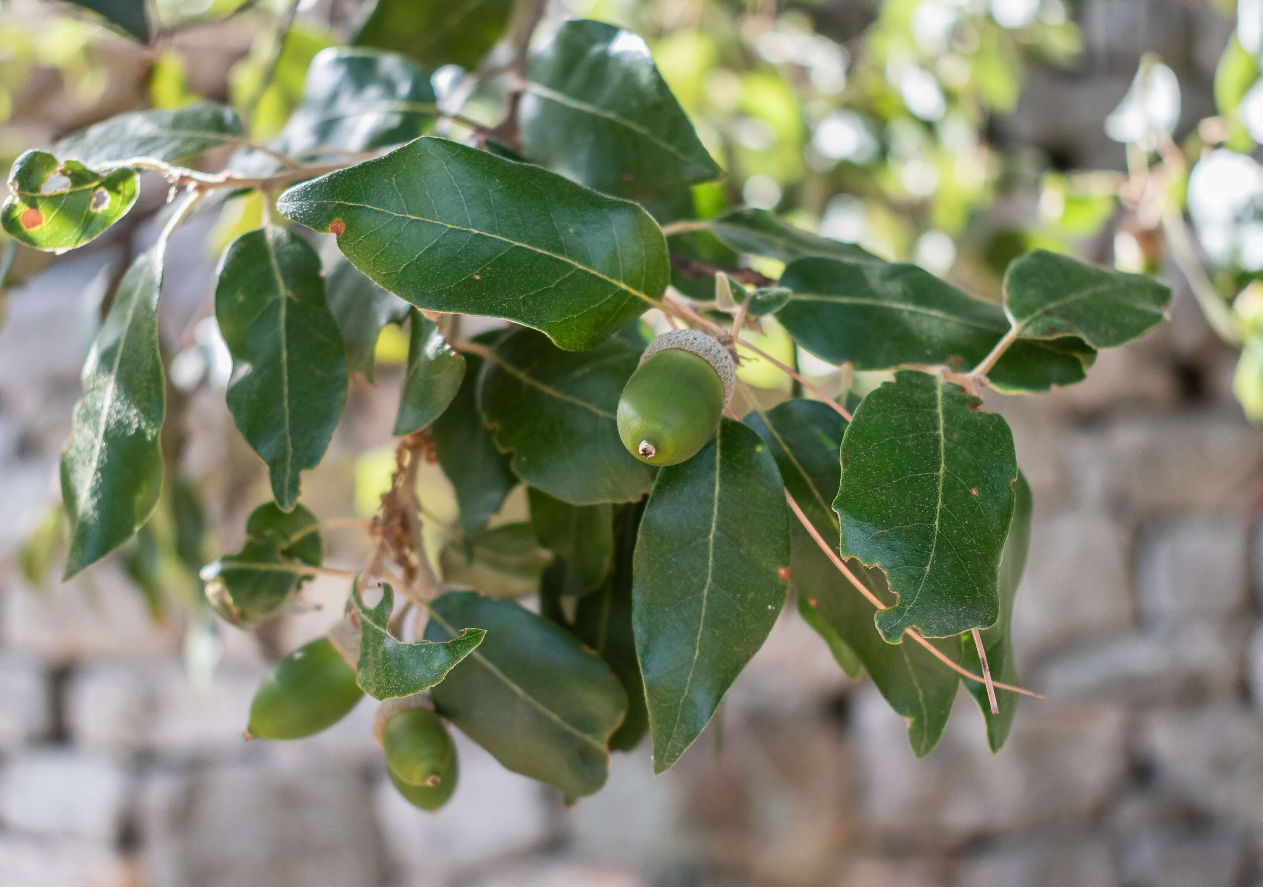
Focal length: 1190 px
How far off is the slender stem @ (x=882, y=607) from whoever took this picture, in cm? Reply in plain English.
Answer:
The slender stem @ (x=882, y=607) has a depth from the camera of 18 cm.
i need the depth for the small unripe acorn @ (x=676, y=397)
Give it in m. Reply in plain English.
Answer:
The small unripe acorn @ (x=676, y=397) is at a depth of 0.17 m.
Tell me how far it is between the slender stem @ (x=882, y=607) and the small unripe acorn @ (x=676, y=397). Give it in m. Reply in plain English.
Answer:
The distance from the slender stem @ (x=882, y=607) to the small unripe acorn @ (x=676, y=397) is 0.05 m.
